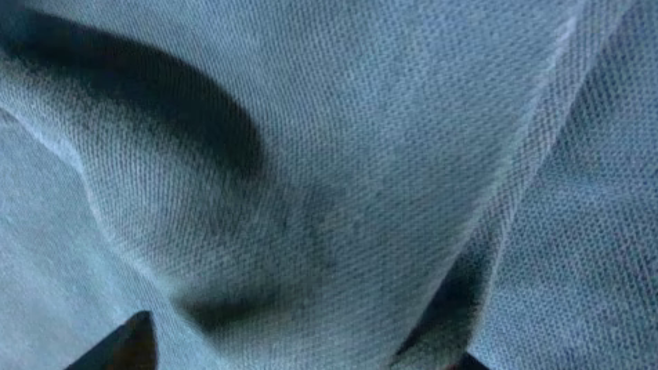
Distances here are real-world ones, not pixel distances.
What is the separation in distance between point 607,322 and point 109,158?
11.2 centimetres

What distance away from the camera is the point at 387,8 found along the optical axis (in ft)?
0.29

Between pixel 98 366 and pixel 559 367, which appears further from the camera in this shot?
pixel 559 367

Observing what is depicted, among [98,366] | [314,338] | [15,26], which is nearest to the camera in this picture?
[98,366]

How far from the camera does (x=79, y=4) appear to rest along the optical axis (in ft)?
0.35

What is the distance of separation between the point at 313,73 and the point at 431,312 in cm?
5.3

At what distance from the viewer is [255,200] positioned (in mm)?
98

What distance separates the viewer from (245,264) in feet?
0.31

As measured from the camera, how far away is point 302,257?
0.309ft

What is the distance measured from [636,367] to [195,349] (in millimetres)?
114

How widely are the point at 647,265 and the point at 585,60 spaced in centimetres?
4.3

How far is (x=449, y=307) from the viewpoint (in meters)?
0.09

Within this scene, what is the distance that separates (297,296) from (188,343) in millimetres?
67

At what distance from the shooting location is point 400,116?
88 millimetres

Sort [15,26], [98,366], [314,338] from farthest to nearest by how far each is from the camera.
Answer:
[15,26] → [314,338] → [98,366]

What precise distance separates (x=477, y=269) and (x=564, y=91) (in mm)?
35

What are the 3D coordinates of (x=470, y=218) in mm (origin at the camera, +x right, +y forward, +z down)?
(25, 84, 6)

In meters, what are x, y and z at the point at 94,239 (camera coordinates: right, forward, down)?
(-0.075, 0.137, 0.017)

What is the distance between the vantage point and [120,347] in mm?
71

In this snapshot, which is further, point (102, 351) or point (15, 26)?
point (15, 26)

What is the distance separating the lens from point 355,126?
9.2 centimetres

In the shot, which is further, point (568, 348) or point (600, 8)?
point (568, 348)

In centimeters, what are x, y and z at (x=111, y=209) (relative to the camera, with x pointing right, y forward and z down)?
(-4.8, 9.5, 0.5)
